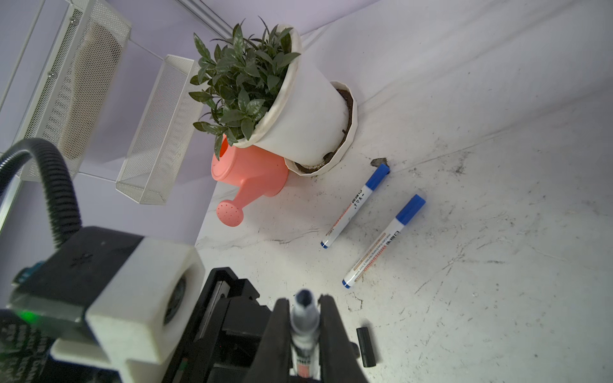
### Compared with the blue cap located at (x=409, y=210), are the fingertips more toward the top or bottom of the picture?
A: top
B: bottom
B

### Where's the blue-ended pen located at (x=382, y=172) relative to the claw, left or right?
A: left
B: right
B

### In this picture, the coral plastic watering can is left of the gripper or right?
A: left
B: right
A

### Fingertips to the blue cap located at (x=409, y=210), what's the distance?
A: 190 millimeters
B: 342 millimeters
A

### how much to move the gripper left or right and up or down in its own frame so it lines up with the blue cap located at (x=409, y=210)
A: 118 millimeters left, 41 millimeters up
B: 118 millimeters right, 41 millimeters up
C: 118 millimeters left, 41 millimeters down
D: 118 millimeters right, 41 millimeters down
D

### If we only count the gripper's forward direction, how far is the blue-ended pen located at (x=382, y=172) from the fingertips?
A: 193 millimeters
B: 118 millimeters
A

